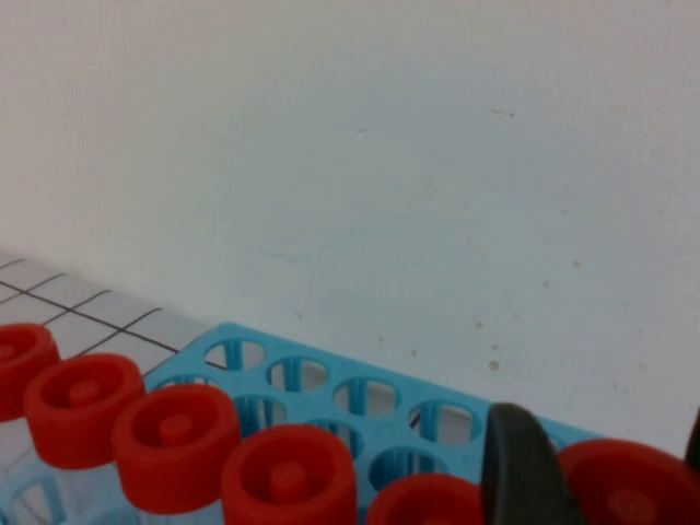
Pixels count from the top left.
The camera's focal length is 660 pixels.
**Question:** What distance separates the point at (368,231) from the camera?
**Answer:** 12 inches or so.

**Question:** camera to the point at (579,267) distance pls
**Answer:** That's 10 inches.

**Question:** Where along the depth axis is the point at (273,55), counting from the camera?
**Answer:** Roughly 12 inches.

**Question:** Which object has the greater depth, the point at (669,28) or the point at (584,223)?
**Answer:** The point at (584,223) lies farther out.

